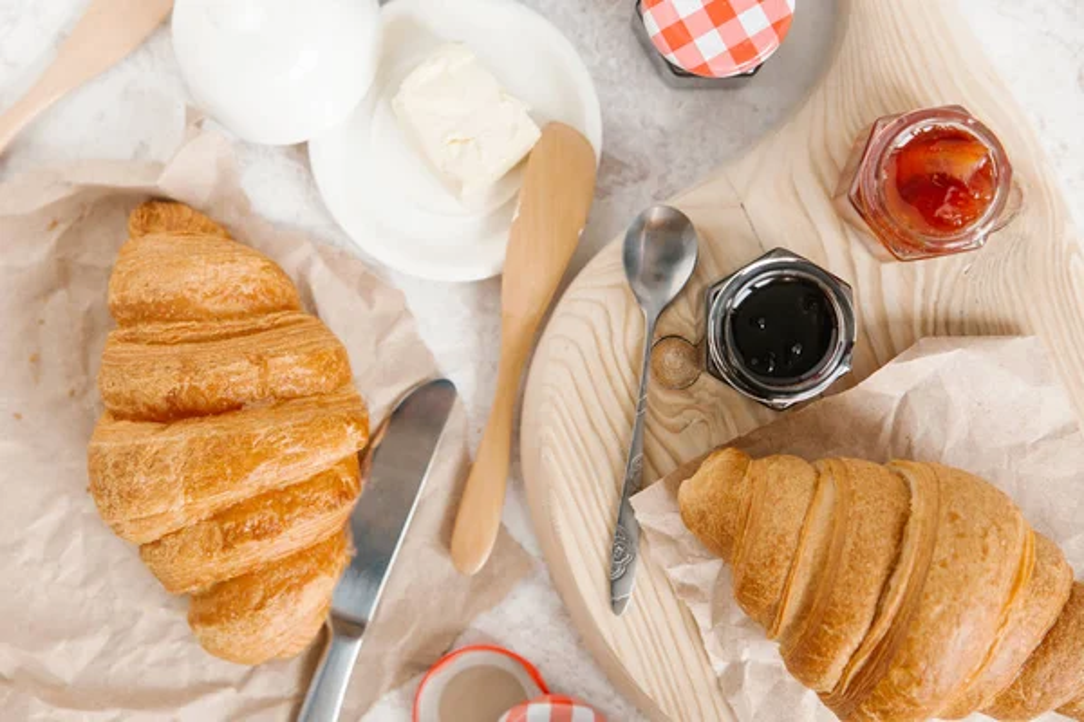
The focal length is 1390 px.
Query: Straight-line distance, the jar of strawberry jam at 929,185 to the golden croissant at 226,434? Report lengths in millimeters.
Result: About 209 millimeters
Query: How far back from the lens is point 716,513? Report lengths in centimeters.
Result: About 38.3 centimeters
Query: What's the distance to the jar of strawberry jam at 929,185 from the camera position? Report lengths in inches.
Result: About 15.3 inches
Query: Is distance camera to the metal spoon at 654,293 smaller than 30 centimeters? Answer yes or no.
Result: No
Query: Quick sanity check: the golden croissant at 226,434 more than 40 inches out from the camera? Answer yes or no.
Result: No
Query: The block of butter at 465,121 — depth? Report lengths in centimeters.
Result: About 42.6 centimeters
